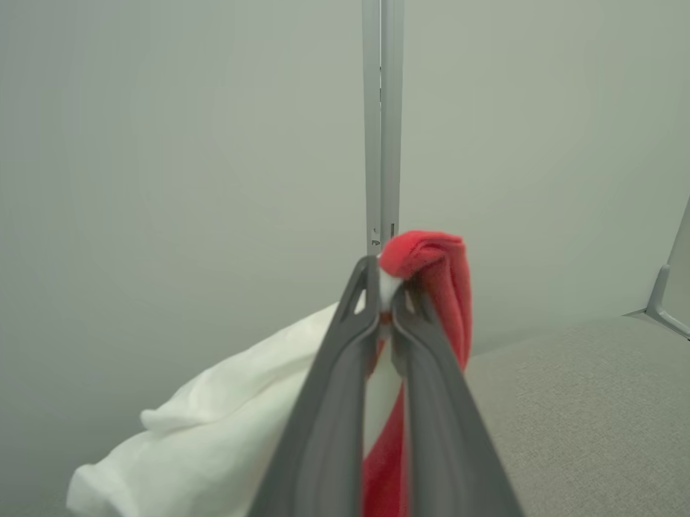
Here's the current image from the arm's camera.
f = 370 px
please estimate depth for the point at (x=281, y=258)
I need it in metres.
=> 0.689
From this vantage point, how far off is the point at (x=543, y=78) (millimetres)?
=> 713
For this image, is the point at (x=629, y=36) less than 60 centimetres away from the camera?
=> no
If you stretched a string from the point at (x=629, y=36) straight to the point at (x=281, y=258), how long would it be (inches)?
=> 35.4
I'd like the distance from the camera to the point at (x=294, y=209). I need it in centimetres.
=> 66.2
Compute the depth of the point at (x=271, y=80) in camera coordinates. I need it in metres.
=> 0.572
